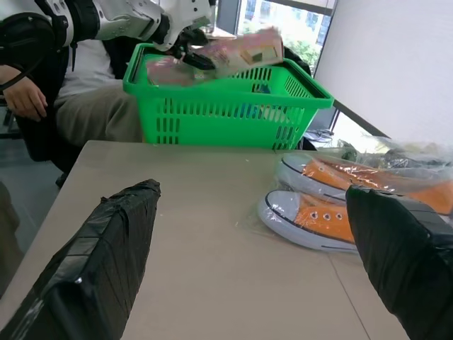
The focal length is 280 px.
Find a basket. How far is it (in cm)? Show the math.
Pixel: (187, 117)
Edges: (125, 90), (315, 112)
Size in pixels = sqrt((315 - 125)^2 + (112 - 90)^2) = 191 px
Physical size ≈ 34.6 cm
Distance = focal length * physical size / size in pixels = 280 * 34.6 / 191 = 50.7 cm
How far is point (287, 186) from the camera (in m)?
0.435
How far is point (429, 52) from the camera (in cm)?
72.6
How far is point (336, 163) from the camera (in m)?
0.441
